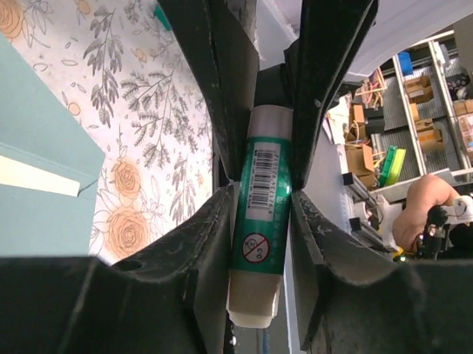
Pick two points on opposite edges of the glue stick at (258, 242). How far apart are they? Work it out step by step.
Physical span ≈ 7.8 cm
Edges: (250, 327), (273, 105)
Span in pixels = √((273 − 250)² + (327 − 105)²) = 223 px
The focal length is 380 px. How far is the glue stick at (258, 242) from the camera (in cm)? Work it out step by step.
Distance = focal length × physical span / span in pixels = 380 × 7.8 / 223 = 13.3 cm
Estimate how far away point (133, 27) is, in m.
0.341
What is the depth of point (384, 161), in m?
3.546
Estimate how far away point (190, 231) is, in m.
0.096
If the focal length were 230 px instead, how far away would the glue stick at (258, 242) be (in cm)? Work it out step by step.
Distance = focal length × physical span / span in pixels = 230 × 7.8 / 223 = 8.0 cm
